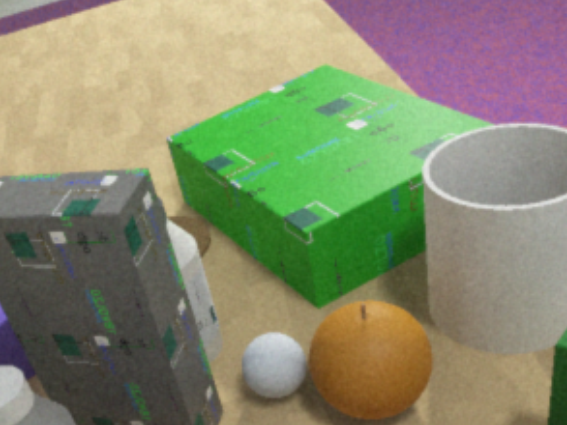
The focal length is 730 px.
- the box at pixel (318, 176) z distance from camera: 21.0in
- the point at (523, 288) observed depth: 16.7in
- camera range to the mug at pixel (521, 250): 16.2in
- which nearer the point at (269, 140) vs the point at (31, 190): the point at (31, 190)
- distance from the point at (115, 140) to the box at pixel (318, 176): 13.9in
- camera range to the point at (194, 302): 18.0in
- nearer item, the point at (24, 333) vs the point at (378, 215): the point at (24, 333)
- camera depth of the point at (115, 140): 31.9in
